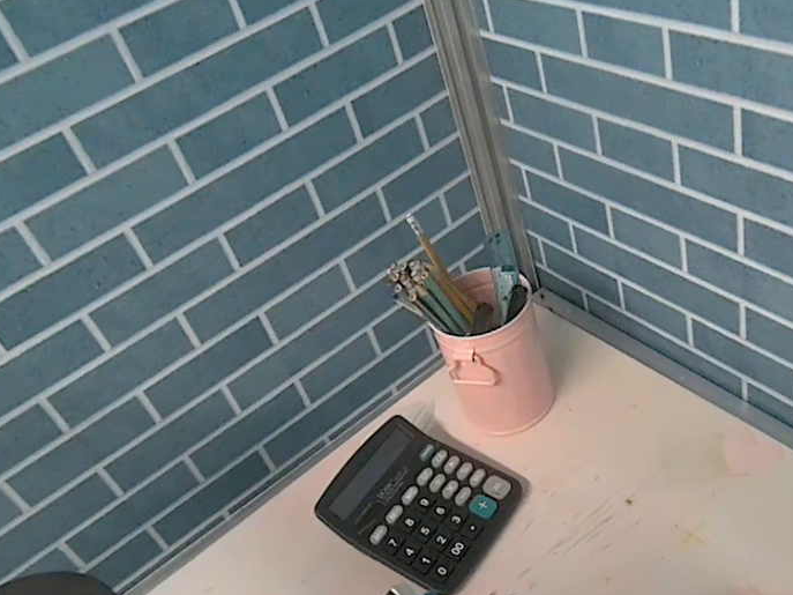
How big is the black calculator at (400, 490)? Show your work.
Actual size ≈ 14.9 cm
Opposite edges: (350, 459), (488, 545)
Size in pixels = sqrt((488 - 350)^2 + (545 - 459)^2) = 163 px
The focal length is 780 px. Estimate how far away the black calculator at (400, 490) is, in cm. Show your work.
Depth = focal length * actual size / size in pixels = 780 * 14.9 / 163 = 71.3 cm
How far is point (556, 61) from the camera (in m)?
0.66
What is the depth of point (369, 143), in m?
0.73
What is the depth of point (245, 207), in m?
0.68
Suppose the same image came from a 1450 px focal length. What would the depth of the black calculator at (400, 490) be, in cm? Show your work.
Depth = focal length * actual size / size in pixels = 1450 * 14.9 / 163 = 132.5 cm
